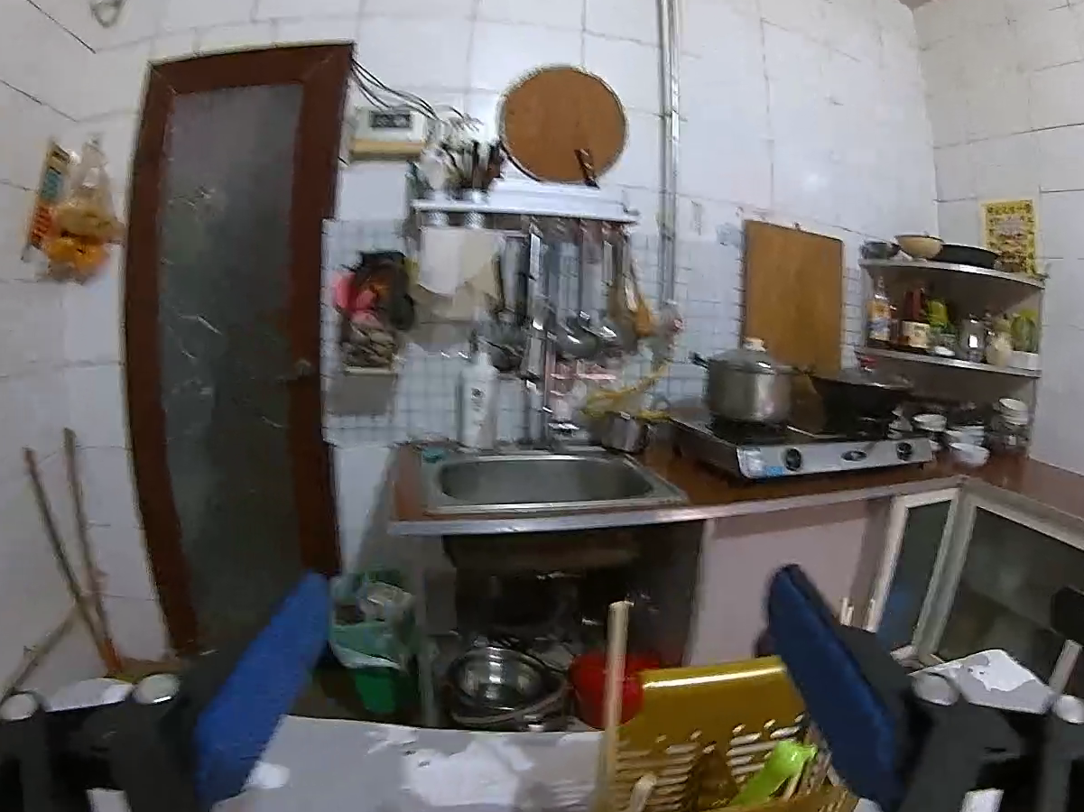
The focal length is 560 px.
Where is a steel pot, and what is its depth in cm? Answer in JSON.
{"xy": [751, 389], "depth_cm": 126.1}
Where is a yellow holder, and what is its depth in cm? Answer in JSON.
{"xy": [701, 731], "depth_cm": 29.5}
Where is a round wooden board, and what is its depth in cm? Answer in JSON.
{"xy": [555, 112], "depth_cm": 137.9}
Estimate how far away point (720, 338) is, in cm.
162.8
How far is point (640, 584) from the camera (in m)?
1.33
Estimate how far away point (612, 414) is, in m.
1.51
